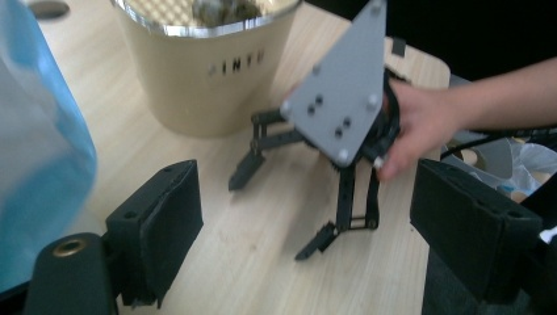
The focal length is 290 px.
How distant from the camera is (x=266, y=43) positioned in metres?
0.22

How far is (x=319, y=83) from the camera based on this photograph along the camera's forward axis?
16.7 cm

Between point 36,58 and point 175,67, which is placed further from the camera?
point 175,67

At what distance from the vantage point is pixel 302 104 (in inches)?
6.65

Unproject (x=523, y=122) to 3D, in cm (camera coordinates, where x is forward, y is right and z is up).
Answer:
(25.8, 22.3, 3.2)

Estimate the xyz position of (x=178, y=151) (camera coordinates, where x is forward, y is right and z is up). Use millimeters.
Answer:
(279, -99, 6)

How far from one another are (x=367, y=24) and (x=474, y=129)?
0.572ft

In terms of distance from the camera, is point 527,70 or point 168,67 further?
point 527,70

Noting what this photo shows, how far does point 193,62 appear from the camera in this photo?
0.20m

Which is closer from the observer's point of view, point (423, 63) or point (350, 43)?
point (350, 43)

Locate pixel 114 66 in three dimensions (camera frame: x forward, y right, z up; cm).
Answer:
(32.4, -18.7, 10.5)

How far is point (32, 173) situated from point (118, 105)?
22.3 centimetres

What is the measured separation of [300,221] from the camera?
0.861 feet

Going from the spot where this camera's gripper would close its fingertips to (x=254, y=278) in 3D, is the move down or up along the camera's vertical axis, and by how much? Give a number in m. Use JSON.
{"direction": "down", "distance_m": 0.090}

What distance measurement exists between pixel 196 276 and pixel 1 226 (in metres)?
0.16

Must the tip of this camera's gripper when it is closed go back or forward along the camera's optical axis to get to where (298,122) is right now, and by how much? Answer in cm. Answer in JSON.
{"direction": "forward", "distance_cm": 5.6}

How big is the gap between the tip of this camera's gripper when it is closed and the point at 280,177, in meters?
0.17

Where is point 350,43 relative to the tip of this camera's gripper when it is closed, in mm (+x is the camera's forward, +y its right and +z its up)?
(49, 31, 72)

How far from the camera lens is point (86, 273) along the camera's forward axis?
5.4 centimetres

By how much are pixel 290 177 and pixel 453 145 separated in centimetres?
78.2

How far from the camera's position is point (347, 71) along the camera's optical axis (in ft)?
0.53

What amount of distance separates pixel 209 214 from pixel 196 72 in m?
0.12

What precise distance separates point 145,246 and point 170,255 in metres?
0.01

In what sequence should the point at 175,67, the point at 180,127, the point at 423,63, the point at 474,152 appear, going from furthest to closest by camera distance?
the point at 474,152
the point at 423,63
the point at 180,127
the point at 175,67

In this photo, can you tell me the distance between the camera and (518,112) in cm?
24.9

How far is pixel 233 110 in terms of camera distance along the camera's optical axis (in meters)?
0.27

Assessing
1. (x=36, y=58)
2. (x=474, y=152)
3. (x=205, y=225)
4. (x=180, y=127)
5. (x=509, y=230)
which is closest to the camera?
(x=509, y=230)
